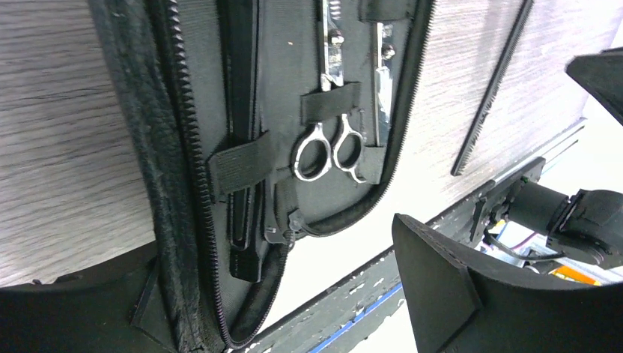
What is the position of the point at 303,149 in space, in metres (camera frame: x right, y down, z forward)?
(-0.004, -0.014, 0.173)

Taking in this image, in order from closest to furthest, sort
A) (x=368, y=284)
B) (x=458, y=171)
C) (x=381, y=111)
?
(x=381, y=111) < (x=368, y=284) < (x=458, y=171)

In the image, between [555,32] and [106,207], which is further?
[555,32]

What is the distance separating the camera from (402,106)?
21.1 cm

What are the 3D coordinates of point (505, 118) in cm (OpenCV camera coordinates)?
(21.8, -6.5, 35.9)

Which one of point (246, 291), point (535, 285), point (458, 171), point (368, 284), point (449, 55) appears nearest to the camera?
point (535, 285)

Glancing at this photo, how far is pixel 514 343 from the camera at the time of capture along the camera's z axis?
0.202 ft

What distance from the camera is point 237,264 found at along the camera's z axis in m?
0.157

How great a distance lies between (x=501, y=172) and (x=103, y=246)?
0.445 metres

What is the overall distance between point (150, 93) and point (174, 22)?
18 millimetres

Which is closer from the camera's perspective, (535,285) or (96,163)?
(535,285)

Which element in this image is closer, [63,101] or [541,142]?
[63,101]

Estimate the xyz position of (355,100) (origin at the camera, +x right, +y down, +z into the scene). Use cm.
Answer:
(2.5, -4.4, 18.6)

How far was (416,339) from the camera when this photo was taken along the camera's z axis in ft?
0.377

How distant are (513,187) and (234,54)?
45.3 centimetres

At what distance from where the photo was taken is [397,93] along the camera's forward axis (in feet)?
0.680

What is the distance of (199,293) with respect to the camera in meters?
0.117

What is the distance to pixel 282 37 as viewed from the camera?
0.468ft

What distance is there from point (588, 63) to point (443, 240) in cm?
20.6

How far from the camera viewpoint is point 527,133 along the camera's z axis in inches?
16.92

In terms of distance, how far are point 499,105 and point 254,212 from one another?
30.2cm

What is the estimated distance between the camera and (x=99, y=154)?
0.401ft

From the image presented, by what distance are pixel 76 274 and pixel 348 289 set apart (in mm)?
240
